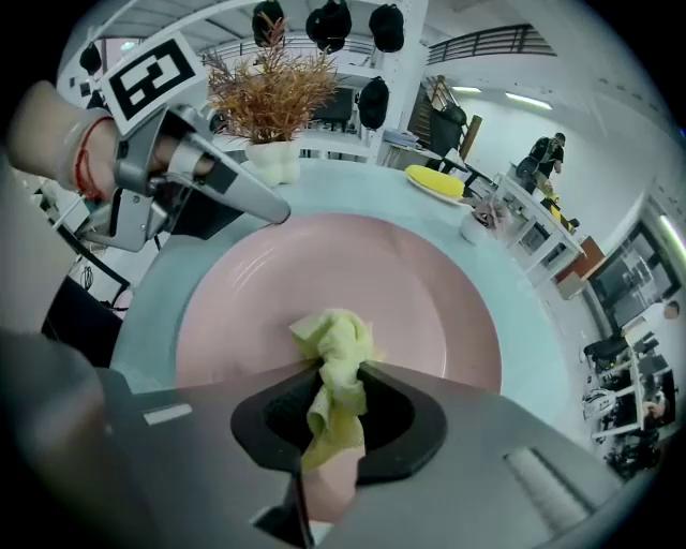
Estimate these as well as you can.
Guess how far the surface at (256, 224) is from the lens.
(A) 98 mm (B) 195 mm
(B)
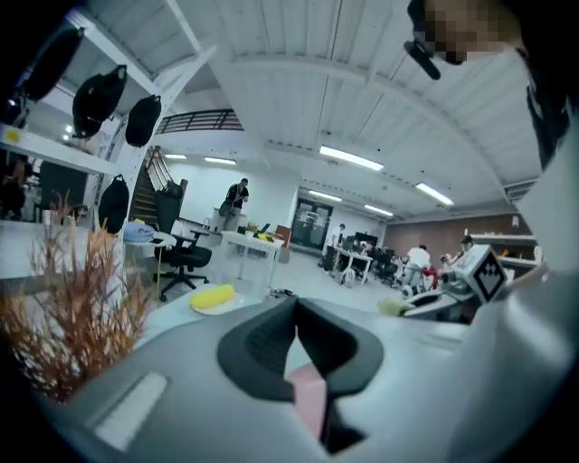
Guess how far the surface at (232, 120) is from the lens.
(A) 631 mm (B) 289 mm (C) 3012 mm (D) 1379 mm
(C)
